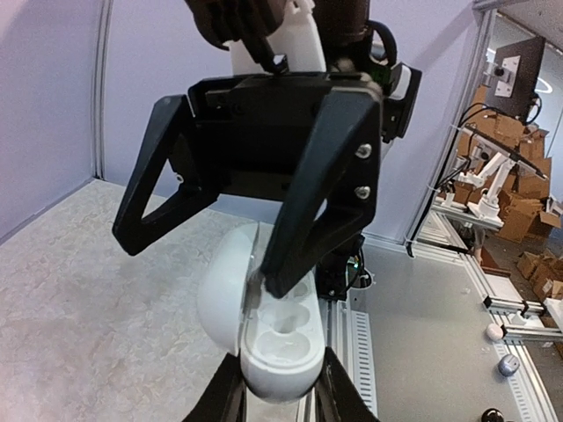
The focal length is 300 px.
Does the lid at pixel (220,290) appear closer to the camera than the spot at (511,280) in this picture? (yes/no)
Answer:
yes
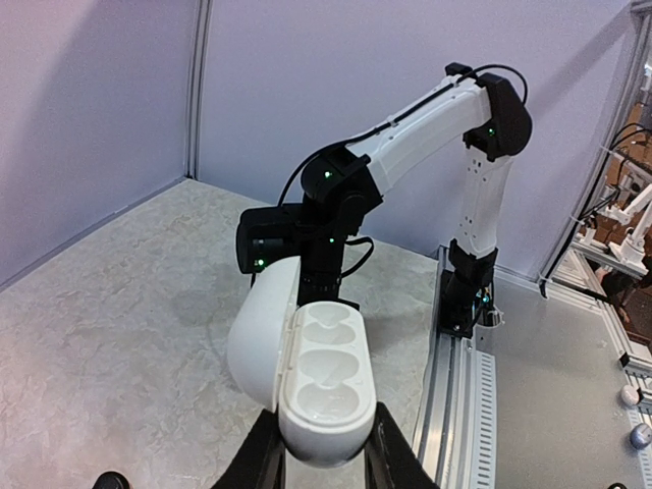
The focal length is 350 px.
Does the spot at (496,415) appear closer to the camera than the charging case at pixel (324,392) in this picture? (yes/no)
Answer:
no
